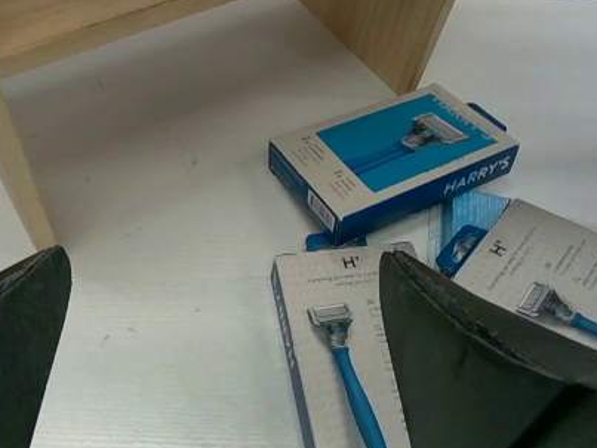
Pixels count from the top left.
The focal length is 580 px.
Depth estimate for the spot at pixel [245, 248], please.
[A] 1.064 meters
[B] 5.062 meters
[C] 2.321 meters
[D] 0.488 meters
D

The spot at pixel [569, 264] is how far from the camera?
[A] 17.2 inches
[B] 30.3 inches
A

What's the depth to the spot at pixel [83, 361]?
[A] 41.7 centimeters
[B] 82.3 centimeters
A

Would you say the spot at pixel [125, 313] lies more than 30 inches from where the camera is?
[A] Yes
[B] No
B

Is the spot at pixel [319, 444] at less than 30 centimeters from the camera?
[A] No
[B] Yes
A

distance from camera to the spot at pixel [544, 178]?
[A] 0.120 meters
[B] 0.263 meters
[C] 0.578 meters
C

